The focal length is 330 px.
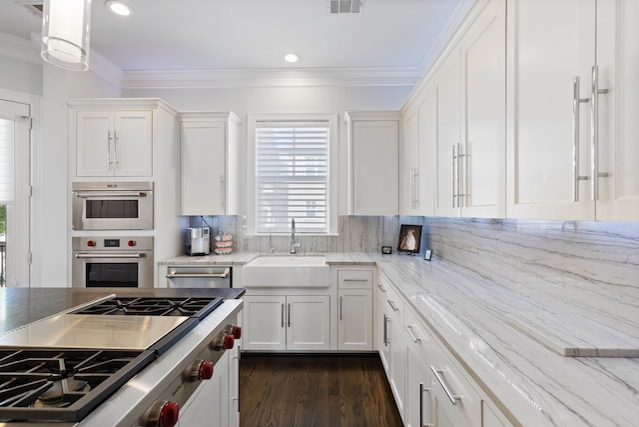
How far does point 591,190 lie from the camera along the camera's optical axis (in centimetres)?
90

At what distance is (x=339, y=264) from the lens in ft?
9.57

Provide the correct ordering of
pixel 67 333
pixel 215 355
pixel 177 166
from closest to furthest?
pixel 67 333 < pixel 215 355 < pixel 177 166

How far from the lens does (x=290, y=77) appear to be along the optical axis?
3451 millimetres

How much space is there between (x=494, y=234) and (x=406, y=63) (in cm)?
208

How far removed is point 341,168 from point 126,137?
2.03 m

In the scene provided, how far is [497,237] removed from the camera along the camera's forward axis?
199cm

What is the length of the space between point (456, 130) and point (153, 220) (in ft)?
8.15

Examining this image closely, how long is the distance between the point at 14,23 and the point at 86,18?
2264 millimetres

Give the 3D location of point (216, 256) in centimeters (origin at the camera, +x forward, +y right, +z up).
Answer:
(323, -101, -42)

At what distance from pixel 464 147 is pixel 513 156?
0.48m

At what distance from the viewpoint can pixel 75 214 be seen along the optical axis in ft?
9.34

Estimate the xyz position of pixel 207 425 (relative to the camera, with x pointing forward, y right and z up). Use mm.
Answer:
(1184, -403, -760)

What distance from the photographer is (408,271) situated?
2.39m

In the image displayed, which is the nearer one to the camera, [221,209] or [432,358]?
[432,358]

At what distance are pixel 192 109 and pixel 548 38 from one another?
3276 mm

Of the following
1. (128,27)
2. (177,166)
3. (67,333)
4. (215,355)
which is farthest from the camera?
(177,166)

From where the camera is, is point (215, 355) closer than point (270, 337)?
Yes

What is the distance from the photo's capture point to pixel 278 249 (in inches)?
139

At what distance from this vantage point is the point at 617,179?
840mm

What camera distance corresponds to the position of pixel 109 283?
2.86 m

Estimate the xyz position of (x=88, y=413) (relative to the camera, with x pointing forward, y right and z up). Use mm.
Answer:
(619, -434, -375)
